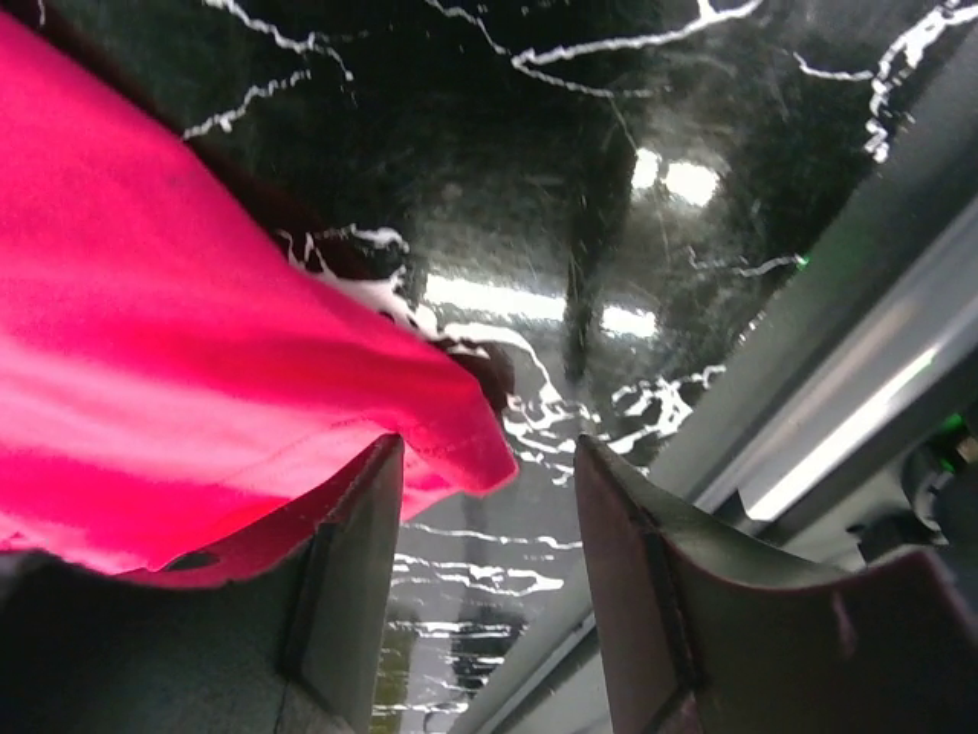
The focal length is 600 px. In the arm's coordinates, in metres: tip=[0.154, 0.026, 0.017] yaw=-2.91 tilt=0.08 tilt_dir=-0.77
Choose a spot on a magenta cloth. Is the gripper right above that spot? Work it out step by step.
Magenta cloth: pixel (188, 383)
Spot straight below the gripper: (488, 440)
Offset right in the image ~ -0.069 m
Offset up in the image ~ 0.020 m
Image right, in the arm's axes = (cos(yaw), sin(yaw)) = (cos(-2.91), sin(-2.91)) = (-0.973, -0.230)
Image up, in the arm's axes = (-sin(yaw), cos(yaw)) = (0.230, -0.973)
Move = offset right * image right + offset up * image up = -0.069 * (-0.973, -0.230) + 0.020 * (0.230, -0.973) = (0.072, -0.004) m
New position = tip + move = (0.154, 0.026) + (0.072, -0.004) = (0.226, 0.022) m
Length of the move = sqrt(0.072**2 + (-0.004)**2) = 0.072 m
Lined up (within 0.02 m)? 0.072 >= 0.02, so no
